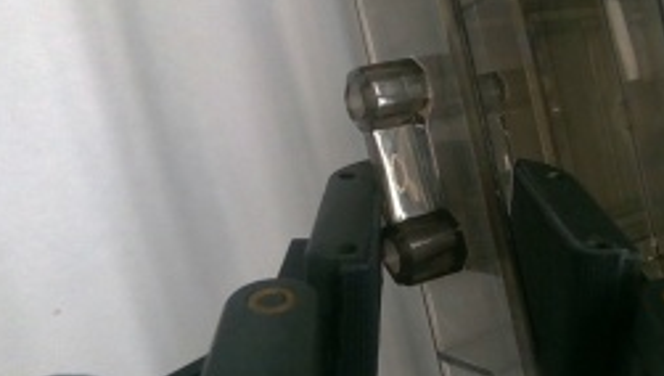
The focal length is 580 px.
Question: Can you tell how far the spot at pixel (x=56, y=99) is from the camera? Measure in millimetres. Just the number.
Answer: 155

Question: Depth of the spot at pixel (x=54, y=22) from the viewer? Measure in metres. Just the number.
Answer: 0.155

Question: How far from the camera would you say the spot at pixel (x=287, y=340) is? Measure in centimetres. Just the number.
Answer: 6.2

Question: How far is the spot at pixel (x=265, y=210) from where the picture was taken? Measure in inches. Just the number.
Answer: 6.8

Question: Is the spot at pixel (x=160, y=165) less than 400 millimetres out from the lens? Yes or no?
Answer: Yes

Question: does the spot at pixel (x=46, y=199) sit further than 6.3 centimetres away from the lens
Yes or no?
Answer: Yes

